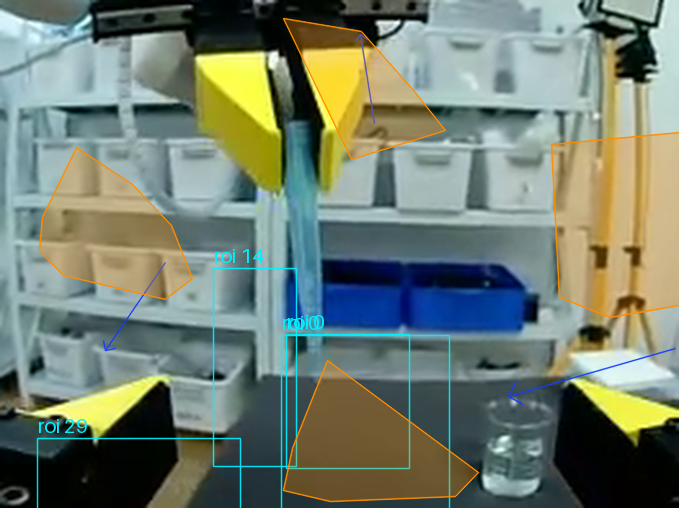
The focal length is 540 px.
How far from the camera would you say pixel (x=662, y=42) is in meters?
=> 2.20
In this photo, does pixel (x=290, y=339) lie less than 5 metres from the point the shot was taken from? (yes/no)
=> yes
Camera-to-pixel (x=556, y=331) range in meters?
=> 1.88
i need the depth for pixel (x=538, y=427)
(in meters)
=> 0.46
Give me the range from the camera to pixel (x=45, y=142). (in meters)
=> 2.07
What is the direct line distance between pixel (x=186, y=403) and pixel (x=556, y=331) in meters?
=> 1.38
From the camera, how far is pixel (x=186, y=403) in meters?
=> 1.92
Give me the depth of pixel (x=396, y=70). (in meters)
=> 1.84
